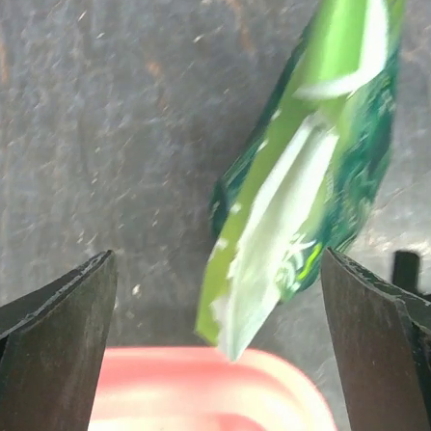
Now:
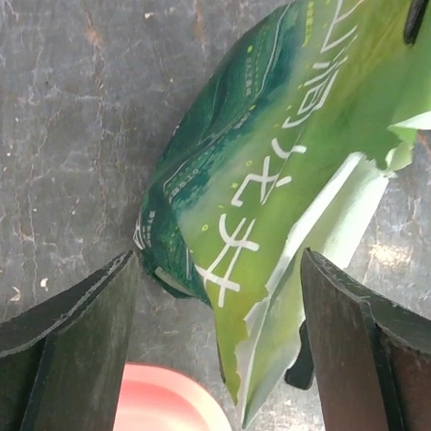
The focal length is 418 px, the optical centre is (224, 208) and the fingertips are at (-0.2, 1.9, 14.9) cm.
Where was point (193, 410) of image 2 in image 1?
[286, 388]
